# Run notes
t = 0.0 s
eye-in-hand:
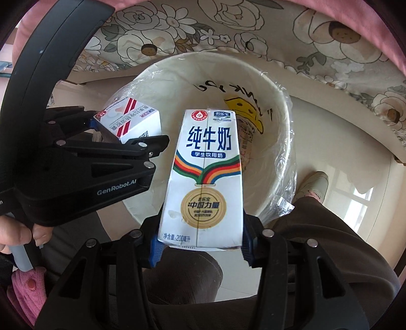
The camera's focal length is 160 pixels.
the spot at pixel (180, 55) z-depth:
6.0 inches
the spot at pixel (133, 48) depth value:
6.0 inches
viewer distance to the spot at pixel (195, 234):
3.1 inches
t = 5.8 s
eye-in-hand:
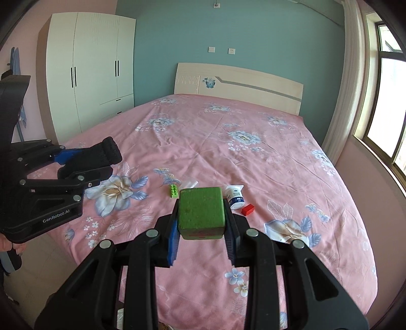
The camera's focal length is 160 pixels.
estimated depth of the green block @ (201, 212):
3.8 inches
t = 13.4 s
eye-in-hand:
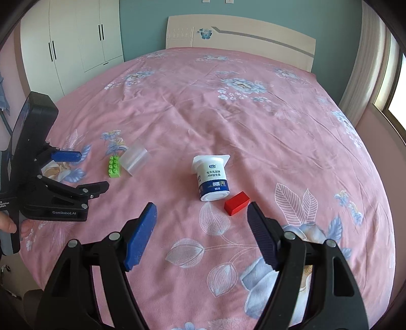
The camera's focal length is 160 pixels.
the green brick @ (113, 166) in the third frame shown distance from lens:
11.0 inches
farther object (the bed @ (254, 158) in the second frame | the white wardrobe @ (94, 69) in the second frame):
The white wardrobe
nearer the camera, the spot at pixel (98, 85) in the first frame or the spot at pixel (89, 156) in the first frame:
The spot at pixel (89, 156) in the first frame
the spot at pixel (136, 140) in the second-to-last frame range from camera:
32.0 inches
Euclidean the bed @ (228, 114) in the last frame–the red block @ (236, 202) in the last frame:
11.4 inches
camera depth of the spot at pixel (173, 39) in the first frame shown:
5.8 inches
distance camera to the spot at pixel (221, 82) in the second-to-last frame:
73.3 inches
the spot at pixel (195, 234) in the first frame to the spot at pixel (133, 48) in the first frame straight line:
9.1 inches
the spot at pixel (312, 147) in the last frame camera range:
14.3 inches
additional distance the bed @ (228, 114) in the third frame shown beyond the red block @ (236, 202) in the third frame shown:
7.7 inches
